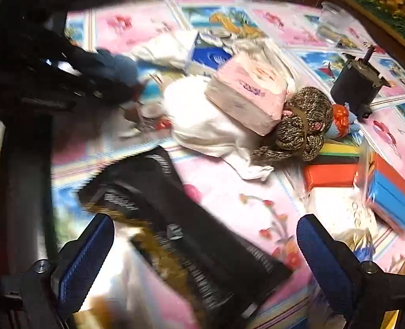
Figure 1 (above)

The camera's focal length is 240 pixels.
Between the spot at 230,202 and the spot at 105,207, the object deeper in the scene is the spot at 230,202.
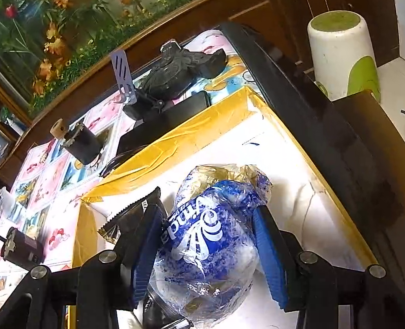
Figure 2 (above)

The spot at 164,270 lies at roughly 4 inches from the camera.
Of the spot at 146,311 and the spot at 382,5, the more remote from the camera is the spot at 382,5.
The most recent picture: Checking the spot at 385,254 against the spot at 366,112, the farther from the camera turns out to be the spot at 366,112.
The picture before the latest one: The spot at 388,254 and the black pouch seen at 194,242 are 7 inches apart.
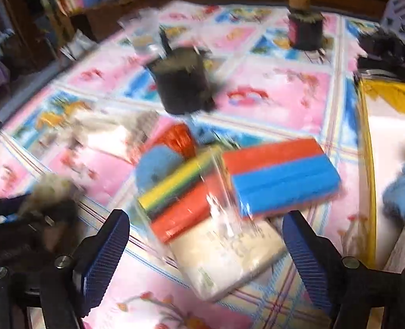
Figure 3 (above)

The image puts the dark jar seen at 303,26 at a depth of 11 inches.
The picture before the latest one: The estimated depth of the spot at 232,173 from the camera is 5 inches.
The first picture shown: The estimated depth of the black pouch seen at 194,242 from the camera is 5 inches.
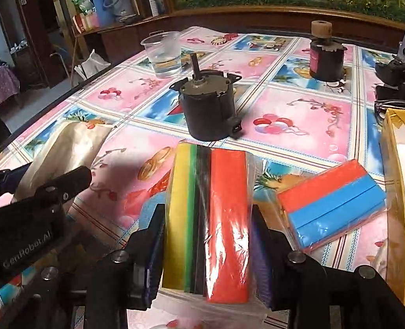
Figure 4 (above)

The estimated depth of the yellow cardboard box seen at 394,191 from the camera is 6 inches.
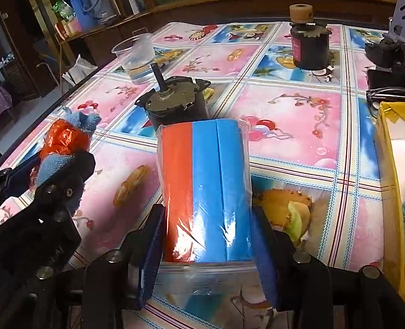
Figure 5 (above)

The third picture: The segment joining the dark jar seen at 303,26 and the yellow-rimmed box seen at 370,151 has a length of 10 inches.
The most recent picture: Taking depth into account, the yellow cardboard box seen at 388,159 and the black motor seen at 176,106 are 7 inches apart.
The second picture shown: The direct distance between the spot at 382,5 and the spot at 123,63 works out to 55 inches.
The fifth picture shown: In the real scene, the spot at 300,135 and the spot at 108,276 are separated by 8 inches, point to point.
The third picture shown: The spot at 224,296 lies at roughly 6 inches from the camera.
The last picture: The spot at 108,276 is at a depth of 3 inches.
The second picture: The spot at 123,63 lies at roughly 12 inches from the camera.
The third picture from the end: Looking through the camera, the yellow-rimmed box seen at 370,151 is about 6 inches away.
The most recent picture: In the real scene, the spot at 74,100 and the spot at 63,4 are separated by 74 inches, point to point.
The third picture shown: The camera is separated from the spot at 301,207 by 6 inches.
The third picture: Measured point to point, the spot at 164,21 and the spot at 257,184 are 21 inches apart.
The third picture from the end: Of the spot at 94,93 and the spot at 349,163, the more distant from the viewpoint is the spot at 94,93.
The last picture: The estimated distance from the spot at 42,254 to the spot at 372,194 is 9 inches.
